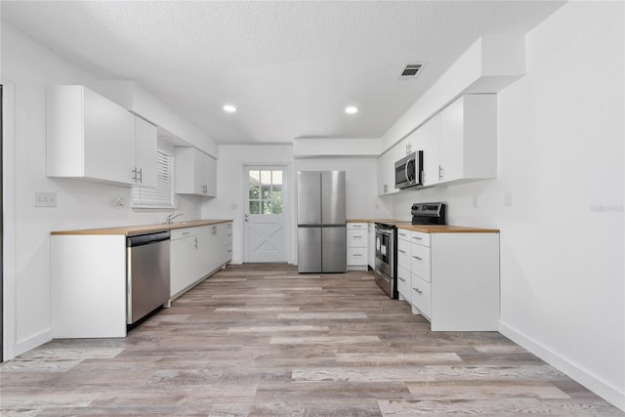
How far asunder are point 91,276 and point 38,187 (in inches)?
32.0

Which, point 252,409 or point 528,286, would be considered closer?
point 252,409

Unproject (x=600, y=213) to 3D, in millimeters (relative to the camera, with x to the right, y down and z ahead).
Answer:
(1666, 28, 1678)

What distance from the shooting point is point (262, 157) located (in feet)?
19.5

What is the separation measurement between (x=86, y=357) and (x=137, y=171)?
5.96 ft

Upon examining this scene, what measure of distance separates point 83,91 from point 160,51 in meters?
0.72

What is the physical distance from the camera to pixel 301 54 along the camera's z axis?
2469 millimetres

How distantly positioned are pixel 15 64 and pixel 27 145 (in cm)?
59

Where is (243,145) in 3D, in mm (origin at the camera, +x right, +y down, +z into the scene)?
(-1414, -1303, 5945)

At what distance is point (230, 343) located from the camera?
7.76ft

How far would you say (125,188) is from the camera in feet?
11.1

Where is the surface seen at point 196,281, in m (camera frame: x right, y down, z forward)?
(-1.63, 1.03, 4.08)

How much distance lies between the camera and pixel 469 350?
87.6 inches

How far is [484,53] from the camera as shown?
226 cm

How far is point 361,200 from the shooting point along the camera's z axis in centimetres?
593

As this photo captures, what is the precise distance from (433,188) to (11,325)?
4387 mm

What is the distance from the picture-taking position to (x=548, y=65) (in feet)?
6.77

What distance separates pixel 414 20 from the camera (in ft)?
6.73

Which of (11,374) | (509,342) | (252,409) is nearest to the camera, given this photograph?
(252,409)

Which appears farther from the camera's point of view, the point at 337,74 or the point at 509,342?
the point at 337,74

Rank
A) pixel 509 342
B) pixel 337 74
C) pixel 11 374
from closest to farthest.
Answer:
1. pixel 11 374
2. pixel 509 342
3. pixel 337 74

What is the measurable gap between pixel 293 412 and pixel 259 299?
208 cm
